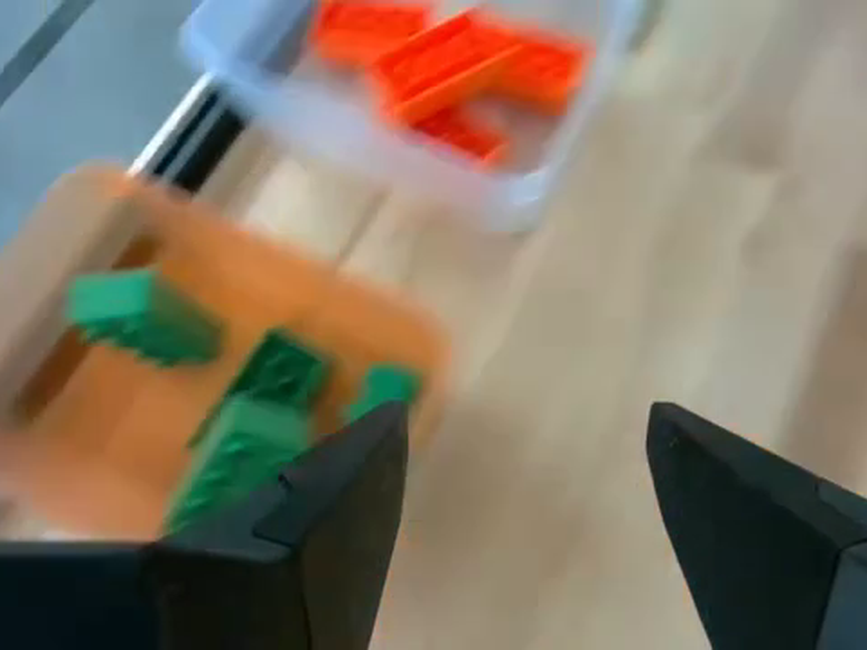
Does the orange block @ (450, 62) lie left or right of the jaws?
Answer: I'm going with left.
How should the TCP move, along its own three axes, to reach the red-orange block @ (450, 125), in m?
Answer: The gripper should go 0.028 meters to the left, 0.052 meters up and 0.215 meters forward.
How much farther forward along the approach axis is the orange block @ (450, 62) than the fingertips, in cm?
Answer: Around 21.5 centimeters forward.
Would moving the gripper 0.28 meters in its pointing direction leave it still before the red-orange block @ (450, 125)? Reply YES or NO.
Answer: NO
